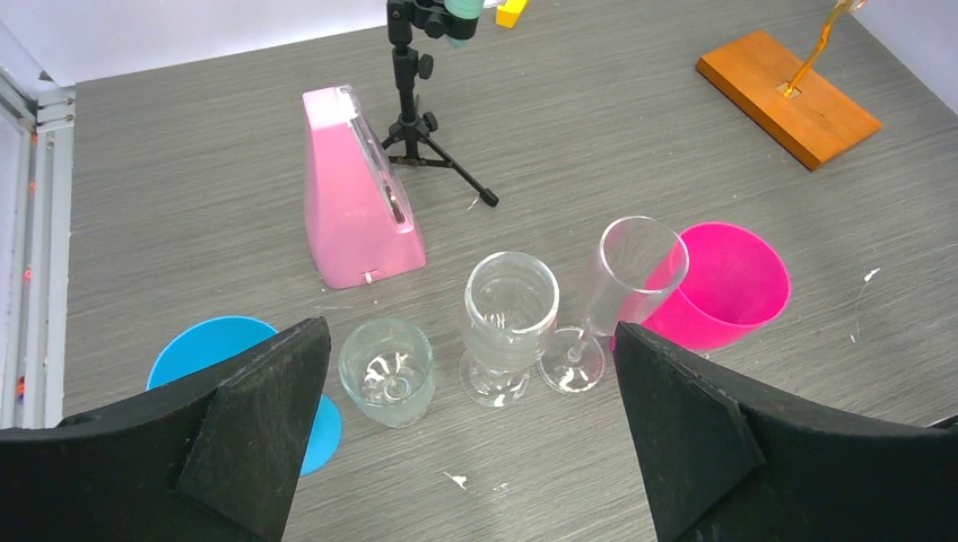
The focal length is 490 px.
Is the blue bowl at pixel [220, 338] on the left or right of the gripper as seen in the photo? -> left
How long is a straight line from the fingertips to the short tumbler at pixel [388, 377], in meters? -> 0.267
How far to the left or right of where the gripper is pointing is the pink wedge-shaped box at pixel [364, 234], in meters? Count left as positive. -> +0.100
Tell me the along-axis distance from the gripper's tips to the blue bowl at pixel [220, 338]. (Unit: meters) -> 0.091
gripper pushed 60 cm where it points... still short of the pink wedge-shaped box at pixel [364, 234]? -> no
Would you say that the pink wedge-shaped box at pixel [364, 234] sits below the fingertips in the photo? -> no
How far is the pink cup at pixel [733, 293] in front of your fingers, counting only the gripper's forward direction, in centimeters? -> 14.9
